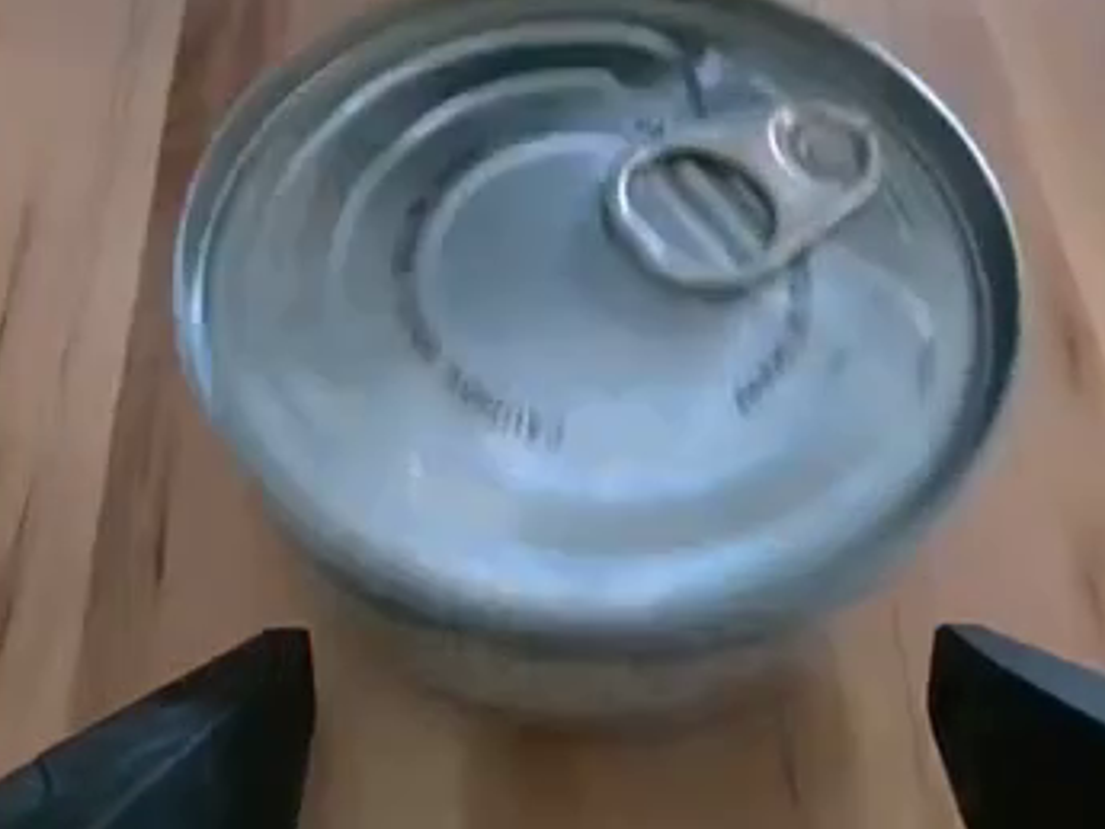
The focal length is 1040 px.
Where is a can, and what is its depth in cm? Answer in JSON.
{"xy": [594, 299], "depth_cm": 10.9}
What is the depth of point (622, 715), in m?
0.12
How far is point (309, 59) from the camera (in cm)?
11.6
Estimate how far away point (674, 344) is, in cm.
10.7
